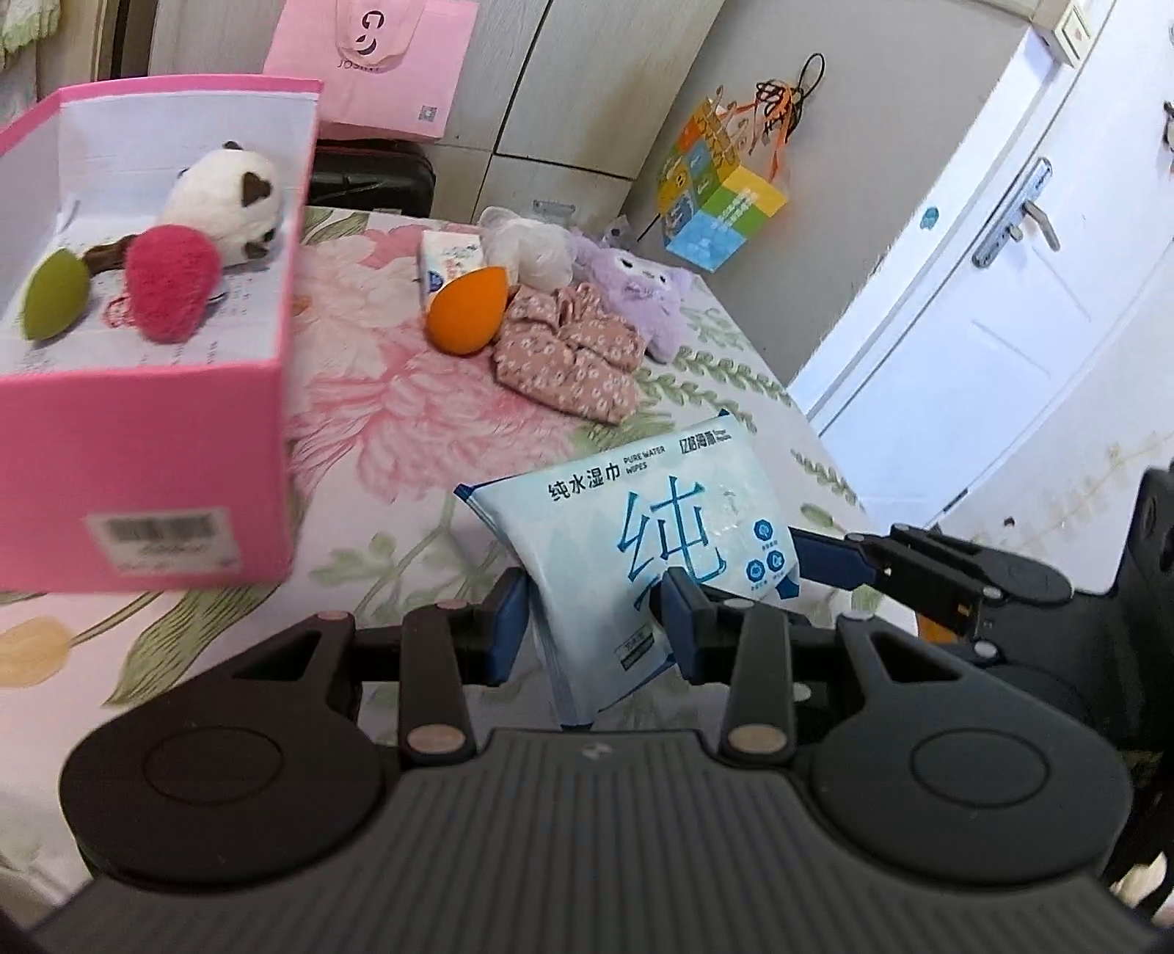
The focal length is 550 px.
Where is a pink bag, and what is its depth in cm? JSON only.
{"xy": [389, 61], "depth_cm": 63.0}
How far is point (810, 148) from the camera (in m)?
0.712
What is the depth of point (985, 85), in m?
0.435
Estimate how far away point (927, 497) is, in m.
1.255
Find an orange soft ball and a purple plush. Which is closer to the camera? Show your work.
Orange soft ball: pixel (467, 312), depth ≈ 28.0 cm
Purple plush: pixel (646, 293), depth ≈ 36.6 cm
Comparison: 28.0 < 36.6
Closer to the camera: orange soft ball
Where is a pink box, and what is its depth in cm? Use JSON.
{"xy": [144, 459], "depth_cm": 10.4}
